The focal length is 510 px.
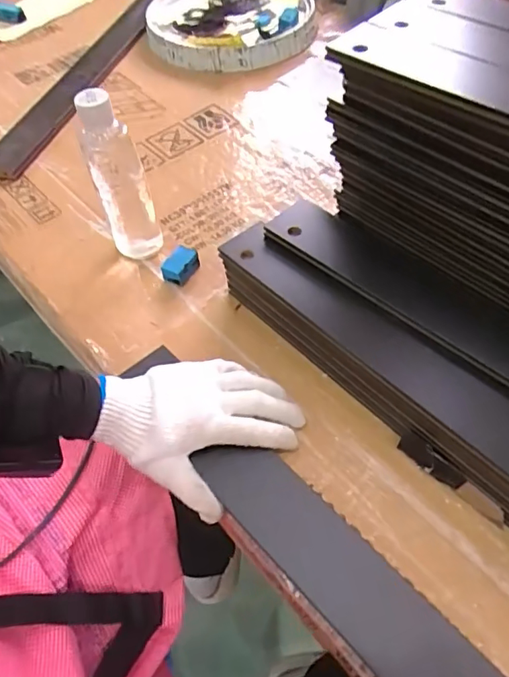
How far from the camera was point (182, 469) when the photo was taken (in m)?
0.425

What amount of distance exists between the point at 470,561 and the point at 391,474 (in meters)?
0.087

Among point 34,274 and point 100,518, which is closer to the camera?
point 100,518

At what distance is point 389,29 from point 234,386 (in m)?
0.353

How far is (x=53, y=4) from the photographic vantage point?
97.0 cm

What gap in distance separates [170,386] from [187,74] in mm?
565

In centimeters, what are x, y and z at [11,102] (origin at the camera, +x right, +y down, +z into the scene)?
(-35.2, -34.2, 75.3)

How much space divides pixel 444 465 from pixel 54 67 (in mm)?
794

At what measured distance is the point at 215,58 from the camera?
2.517 ft

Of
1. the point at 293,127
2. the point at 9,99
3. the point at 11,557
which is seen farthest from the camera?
the point at 293,127

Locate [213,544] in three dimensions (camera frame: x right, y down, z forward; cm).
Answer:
(-6.4, 32.4, 81.2)

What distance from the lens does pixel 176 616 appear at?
54.2 centimetres

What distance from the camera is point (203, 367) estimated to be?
47.1cm

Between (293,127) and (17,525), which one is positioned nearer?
(17,525)

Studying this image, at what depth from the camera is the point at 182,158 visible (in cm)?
69.2

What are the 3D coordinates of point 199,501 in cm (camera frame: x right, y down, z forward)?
(-4.5, 13.3, 42.1)

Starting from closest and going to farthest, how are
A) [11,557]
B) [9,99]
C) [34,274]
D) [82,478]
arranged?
1. [11,557]
2. [82,478]
3. [34,274]
4. [9,99]

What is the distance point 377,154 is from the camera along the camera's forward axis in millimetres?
517

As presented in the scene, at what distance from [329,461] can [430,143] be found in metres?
0.304

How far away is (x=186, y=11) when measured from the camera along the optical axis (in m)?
0.836

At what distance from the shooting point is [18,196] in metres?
0.660

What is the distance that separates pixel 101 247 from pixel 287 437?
333 mm

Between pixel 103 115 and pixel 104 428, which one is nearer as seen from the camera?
pixel 104 428
